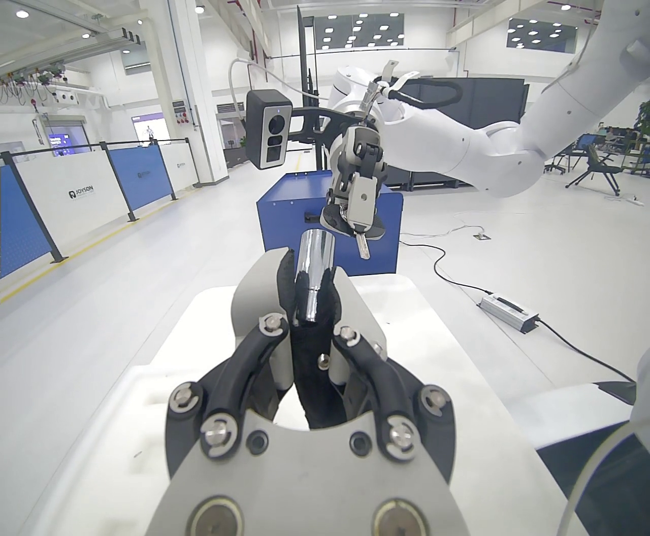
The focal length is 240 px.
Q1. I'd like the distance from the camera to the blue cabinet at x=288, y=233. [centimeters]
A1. 71.9

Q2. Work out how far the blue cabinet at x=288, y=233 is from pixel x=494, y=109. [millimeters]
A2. 4270

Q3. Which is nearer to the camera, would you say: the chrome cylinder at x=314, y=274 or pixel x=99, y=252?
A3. chrome cylinder at x=314, y=274

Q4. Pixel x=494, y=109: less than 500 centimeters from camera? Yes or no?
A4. Yes.

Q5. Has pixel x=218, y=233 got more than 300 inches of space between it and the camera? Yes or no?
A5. No.

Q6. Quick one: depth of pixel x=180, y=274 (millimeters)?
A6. 2116

